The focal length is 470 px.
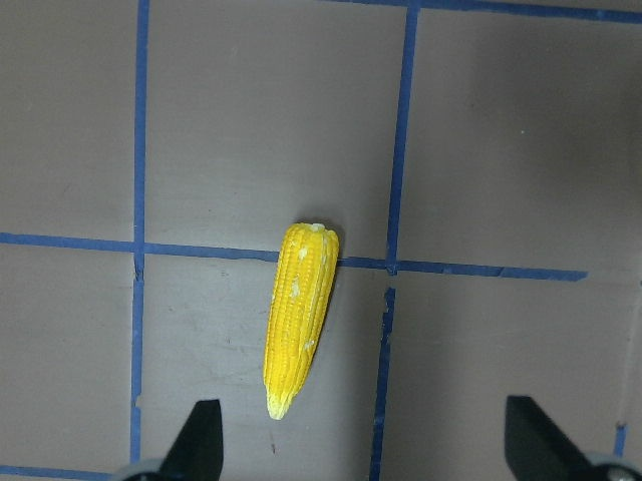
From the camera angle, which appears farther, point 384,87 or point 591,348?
point 591,348

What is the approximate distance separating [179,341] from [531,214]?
0.357 metres

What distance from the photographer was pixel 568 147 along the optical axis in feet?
1.398

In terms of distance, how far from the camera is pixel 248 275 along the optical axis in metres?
0.446

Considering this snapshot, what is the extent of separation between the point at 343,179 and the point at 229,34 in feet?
0.543

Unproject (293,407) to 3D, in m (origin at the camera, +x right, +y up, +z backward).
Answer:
(-0.030, -0.164, -0.462)

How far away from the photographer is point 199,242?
0.442 metres

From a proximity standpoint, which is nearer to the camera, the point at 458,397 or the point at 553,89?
the point at 553,89

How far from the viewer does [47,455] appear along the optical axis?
18.56 inches

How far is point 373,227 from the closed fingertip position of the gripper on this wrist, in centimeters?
28.9

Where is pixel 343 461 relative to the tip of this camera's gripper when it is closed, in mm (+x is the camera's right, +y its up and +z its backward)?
(8, -163, -308)

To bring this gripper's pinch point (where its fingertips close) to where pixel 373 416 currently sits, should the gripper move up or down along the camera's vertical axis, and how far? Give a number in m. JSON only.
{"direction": "down", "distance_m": 0.116}

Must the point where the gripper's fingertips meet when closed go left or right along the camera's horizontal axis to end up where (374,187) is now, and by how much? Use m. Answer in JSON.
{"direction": "right", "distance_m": 0.035}

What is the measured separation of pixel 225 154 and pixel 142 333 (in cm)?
19.1

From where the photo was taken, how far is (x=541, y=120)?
0.423 m

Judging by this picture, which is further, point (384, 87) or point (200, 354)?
point (200, 354)

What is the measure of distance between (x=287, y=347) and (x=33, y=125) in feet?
1.018

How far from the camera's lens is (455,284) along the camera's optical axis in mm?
444

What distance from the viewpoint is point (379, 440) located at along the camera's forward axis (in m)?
0.465

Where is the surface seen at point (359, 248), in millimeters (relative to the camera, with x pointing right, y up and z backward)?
(34, -5, -441)

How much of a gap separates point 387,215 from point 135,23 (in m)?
0.286

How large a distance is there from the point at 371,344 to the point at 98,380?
0.272 m

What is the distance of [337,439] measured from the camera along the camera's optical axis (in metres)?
0.466

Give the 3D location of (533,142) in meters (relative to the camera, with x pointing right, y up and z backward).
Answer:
(0.192, 0.091, -0.426)

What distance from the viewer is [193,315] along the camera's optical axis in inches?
17.76
